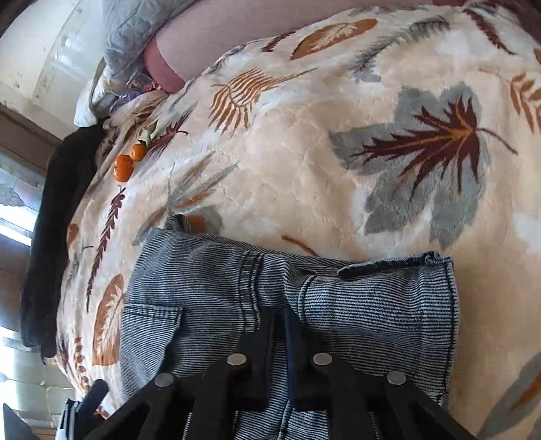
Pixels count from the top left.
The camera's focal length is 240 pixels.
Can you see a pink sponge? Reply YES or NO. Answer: NO
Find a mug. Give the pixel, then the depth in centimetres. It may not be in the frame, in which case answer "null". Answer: null
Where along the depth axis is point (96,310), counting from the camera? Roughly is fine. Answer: 26 cm
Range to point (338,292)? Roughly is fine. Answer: 10 cm
